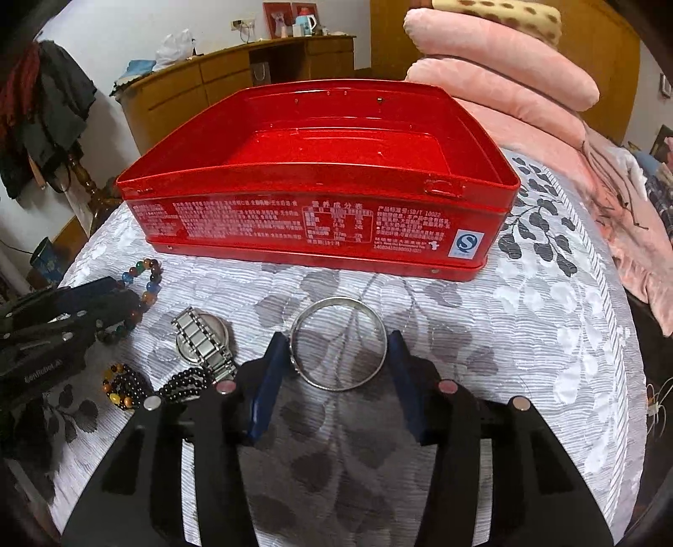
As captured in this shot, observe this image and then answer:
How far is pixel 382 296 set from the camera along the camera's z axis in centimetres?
13.9

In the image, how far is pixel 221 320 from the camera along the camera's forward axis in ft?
0.435

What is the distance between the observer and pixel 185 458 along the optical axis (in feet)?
0.280

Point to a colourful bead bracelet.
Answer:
(147,278)

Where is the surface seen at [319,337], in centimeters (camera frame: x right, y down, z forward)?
(-0.9, 3.0, 12.5)

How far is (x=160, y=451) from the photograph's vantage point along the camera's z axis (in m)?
0.045

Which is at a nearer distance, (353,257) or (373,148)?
(353,257)

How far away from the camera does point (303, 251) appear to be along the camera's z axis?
0.142 m

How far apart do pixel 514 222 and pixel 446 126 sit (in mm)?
129

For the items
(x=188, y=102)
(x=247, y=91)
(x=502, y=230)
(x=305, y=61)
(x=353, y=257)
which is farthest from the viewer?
(x=305, y=61)

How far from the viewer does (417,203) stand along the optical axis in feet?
0.347

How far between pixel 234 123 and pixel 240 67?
5.018ft

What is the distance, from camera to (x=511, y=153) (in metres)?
0.253

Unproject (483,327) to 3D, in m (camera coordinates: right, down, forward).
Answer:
(0.079, 0.028, 0.123)

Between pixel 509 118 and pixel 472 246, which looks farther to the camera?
pixel 509 118

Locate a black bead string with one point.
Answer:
(126, 385)

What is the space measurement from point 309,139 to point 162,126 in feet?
4.389

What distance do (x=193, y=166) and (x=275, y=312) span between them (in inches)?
6.87

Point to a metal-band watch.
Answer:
(204, 339)

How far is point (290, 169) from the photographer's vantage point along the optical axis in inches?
3.97

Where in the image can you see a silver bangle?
[339, 343]
